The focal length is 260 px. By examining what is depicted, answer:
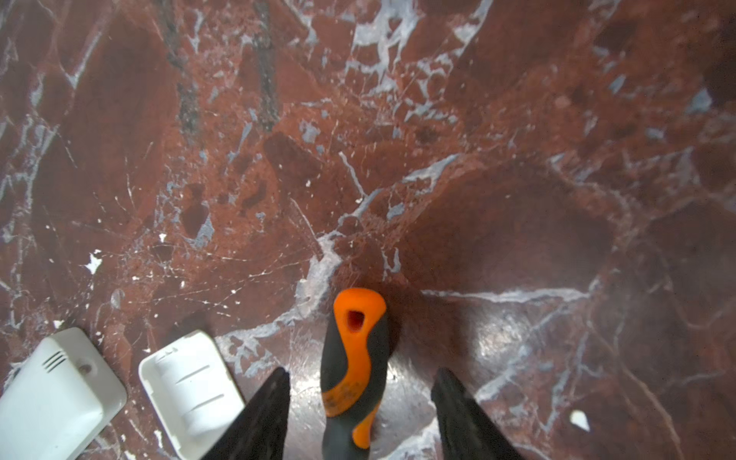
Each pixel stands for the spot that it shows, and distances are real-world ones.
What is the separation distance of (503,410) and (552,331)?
0.119 feet

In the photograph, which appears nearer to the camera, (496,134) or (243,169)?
(496,134)

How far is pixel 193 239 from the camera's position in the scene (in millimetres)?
129

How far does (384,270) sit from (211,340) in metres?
0.096

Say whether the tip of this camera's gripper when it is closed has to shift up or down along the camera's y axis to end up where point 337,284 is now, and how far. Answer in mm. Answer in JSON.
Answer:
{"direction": "up", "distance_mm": 29}

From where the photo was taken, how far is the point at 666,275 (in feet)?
0.288

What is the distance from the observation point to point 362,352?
0.315ft

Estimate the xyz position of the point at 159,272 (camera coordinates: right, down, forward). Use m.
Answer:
(-0.104, 0.020, 0.136)

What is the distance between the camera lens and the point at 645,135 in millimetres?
85

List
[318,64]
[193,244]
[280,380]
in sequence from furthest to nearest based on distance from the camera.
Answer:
[193,244]
[318,64]
[280,380]

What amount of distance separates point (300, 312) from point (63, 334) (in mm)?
142

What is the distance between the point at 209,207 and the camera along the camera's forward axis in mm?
125

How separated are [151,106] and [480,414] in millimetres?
178

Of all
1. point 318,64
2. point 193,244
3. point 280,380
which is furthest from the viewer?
point 193,244

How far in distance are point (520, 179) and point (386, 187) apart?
4.9 cm

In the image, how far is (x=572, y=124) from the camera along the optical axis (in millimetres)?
89

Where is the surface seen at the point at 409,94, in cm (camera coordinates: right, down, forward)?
(2.0, -5.0, 10.0)

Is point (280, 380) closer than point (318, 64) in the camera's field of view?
Yes

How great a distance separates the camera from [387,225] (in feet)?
0.350

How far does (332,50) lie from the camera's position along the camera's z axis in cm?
10.5

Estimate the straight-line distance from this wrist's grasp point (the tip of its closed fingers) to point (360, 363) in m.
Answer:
0.005

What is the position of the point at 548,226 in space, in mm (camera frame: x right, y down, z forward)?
(69, -2, 94)

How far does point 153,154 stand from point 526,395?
19.5cm

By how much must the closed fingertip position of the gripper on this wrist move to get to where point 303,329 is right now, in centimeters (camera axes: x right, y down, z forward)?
(-2.5, -0.8, 2.6)

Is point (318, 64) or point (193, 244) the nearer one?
point (318, 64)

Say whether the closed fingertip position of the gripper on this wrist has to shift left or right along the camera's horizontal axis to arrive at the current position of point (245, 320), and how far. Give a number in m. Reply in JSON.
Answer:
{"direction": "left", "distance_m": 0.054}

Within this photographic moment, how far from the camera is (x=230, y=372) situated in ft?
0.433
